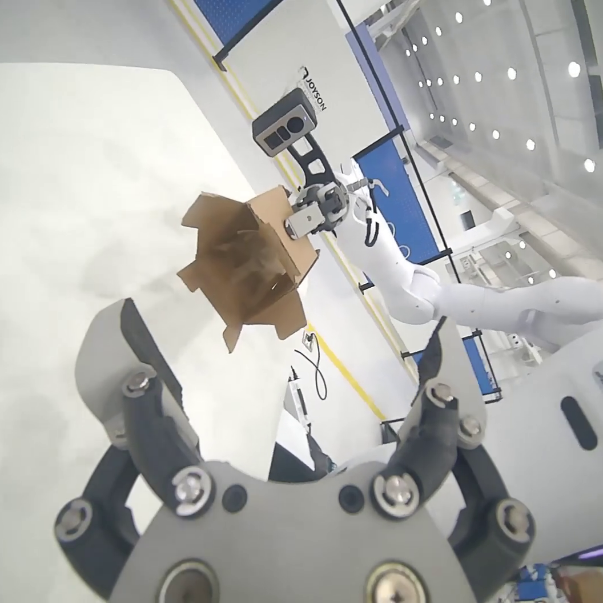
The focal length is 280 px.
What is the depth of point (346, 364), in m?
2.351
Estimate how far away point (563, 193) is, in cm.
399.9
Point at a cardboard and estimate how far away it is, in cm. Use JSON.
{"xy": [248, 266], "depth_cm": 31.4}
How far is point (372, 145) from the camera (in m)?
2.618
